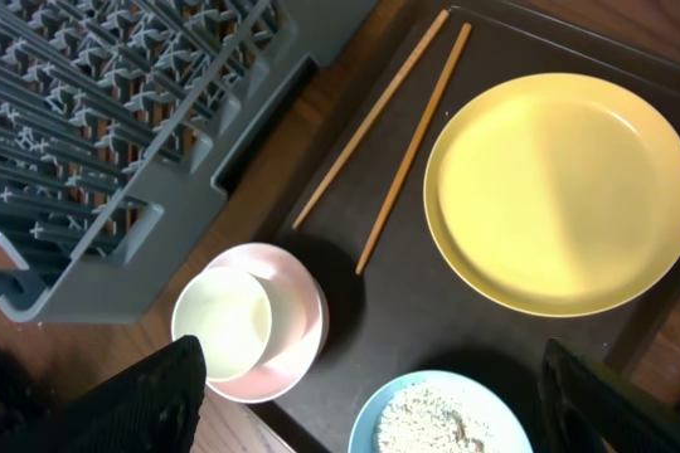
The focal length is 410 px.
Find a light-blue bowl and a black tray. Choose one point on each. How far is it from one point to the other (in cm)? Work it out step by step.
Light-blue bowl: at (500, 417), depth ≈ 27.0 cm
Black tray: at (413, 321), depth ≈ 32.4 cm
Gap across the image ≈ 7.3 cm
Depth gap = 32.4 - 27.0 = 5.4 cm
Total distance = sqrt(gap across the image^2 + depth gap^2) = sqrt(7.3^2 + 5.4^2) = 9.1 cm
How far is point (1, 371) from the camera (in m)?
0.423
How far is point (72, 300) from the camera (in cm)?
32.1
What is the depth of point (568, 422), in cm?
8.6
